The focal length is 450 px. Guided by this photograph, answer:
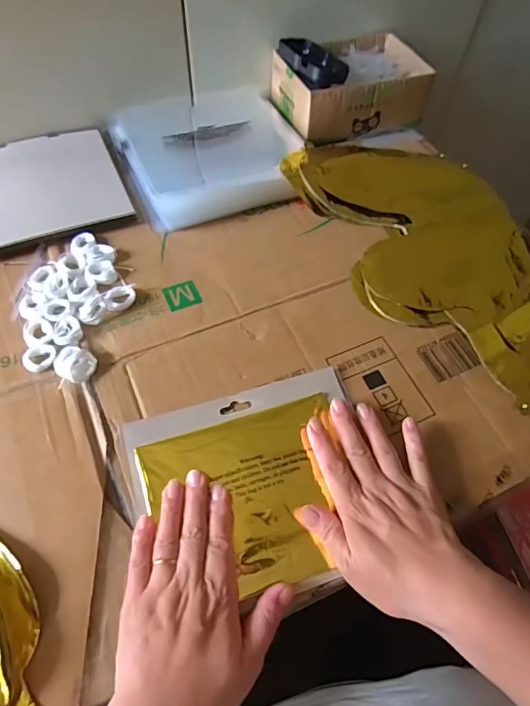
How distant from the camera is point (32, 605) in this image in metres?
0.308

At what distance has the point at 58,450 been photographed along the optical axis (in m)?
0.372

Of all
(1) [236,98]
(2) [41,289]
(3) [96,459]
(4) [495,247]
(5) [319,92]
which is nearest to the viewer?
(3) [96,459]

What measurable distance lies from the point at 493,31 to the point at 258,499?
1.479 meters

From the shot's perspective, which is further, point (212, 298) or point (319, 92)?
point (319, 92)

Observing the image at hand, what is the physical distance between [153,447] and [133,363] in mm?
86

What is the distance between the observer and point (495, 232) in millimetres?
514

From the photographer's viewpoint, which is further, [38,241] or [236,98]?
[236,98]

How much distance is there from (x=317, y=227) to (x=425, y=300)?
0.152 meters

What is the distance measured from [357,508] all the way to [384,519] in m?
0.021

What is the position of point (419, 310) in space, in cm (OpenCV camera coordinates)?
(15.8, -4.3, 46.0)

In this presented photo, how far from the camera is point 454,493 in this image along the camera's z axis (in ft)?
1.222

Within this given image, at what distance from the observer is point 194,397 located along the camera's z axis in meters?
0.400

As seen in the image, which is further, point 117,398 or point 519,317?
point 519,317

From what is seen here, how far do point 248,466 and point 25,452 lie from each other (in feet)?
0.600

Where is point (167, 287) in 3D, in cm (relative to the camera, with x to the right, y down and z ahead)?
(-10.1, -6.8, 46.8)

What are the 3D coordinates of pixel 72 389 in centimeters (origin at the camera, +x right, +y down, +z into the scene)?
(-17.1, 3.2, 40.1)

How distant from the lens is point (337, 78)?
55.8 cm

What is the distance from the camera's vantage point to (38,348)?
1.362ft

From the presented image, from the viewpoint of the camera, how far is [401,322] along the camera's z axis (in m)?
0.452

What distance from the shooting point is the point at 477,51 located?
1.299 metres

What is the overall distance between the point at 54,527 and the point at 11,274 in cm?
27.4

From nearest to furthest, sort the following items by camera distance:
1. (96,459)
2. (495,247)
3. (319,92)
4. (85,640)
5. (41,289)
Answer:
1. (85,640)
2. (96,459)
3. (41,289)
4. (495,247)
5. (319,92)
